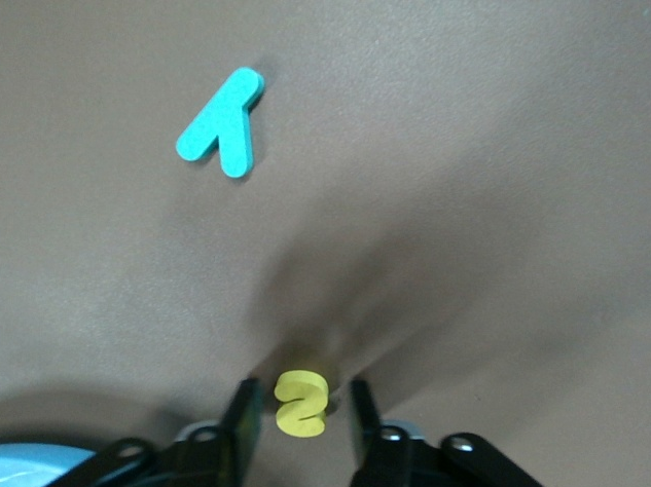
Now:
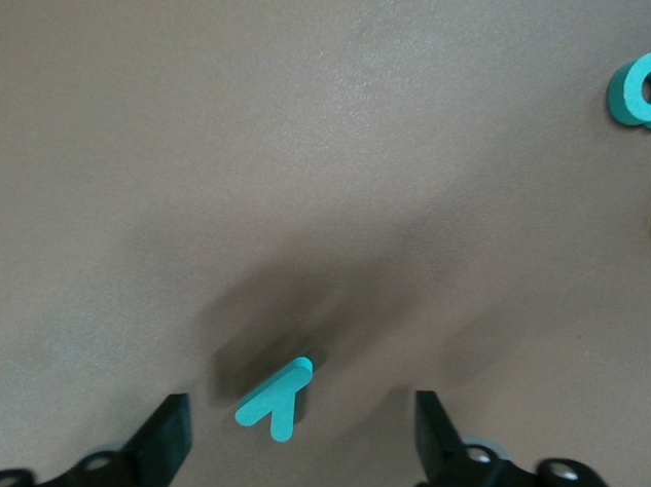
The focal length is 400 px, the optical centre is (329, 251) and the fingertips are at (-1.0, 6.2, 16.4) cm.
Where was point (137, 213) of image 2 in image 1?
out of view
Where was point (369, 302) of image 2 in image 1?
out of view
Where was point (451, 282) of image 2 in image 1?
out of view
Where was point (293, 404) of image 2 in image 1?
[242, 124]
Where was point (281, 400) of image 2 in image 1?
[226, 120]
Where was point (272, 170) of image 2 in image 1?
out of view
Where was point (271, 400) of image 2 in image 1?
[214, 120]
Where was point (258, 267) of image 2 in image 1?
out of view
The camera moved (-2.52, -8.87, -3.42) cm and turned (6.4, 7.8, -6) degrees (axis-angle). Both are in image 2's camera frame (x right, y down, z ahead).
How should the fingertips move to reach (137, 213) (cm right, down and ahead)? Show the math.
In image 1: out of view, so can't triangulate
Estimated depth ≈ 14.8 cm
Right of the camera = (x − centre x) × depth ÷ focal length = (137 − 329) × 14.8 ÷ 400 = -7.1 cm
Down from the camera = (y − centre y) × depth ÷ focal length = (213 − 251) × 14.8 ÷ 400 = -1.4 cm
From the fingertips = (right, down, depth) − fingertips = (-7.1, -1.4, 14.8) − (-1.0, 6.2, 16.4) = (-6.1, -7.6, -1.6) cm
Between the fingers? no
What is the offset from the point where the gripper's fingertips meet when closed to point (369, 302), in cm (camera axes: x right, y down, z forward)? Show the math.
In image 1: out of view, so can't triangulate
Estimated depth ≈ 15.7 cm
Right of the camera = (x − centre x) × depth ÷ focal length = (369 − 329) × 15.7 ÷ 400 = 1.6 cm
Down from the camera = (y − centre y) × depth ÷ focal length = (302 − 251) × 15.7 ÷ 400 = 2.0 cm
From the fingertips = (right, down, depth) − fingertips = (1.6, 2.0, 15.7) − (-1.0, 6.2, 16.4) = (2.6, -4.2, -0.7) cm
Between the fingers? no
